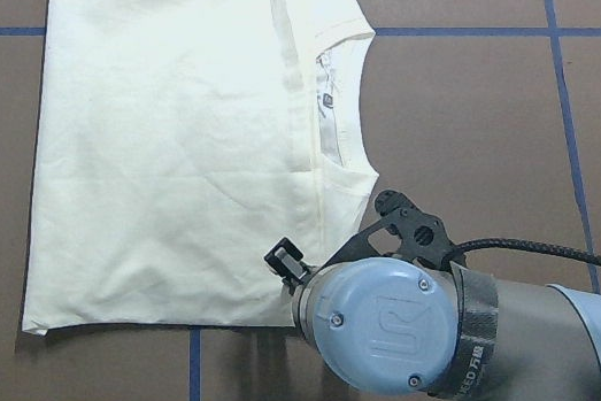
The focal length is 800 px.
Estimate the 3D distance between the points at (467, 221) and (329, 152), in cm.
15.6
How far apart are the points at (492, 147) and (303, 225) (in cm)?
22.3
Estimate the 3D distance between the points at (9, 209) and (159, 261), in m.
0.166
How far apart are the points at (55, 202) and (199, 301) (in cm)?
17.4
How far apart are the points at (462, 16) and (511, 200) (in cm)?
21.7
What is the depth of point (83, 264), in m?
0.782
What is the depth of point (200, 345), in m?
0.779
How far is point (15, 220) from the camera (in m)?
0.822
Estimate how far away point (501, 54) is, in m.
0.893
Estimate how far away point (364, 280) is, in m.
0.459
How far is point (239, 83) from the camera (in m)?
0.867
